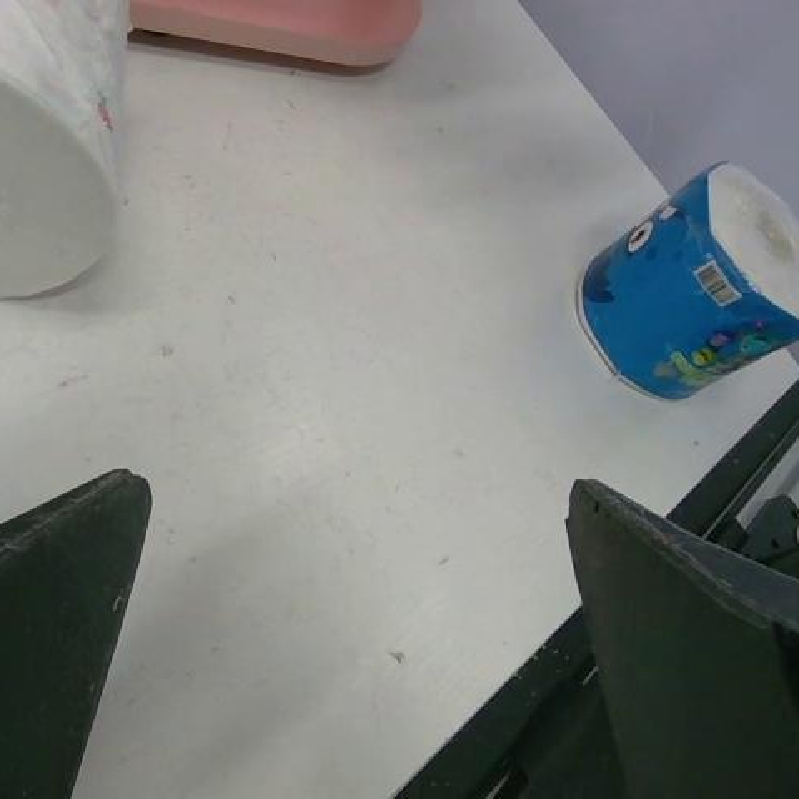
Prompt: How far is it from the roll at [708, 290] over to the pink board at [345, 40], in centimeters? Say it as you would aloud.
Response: Twenty-five centimetres.

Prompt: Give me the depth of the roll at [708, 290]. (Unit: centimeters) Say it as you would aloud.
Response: Thirty-eight centimetres.

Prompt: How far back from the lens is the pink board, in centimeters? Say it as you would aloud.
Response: Forty-two centimetres.

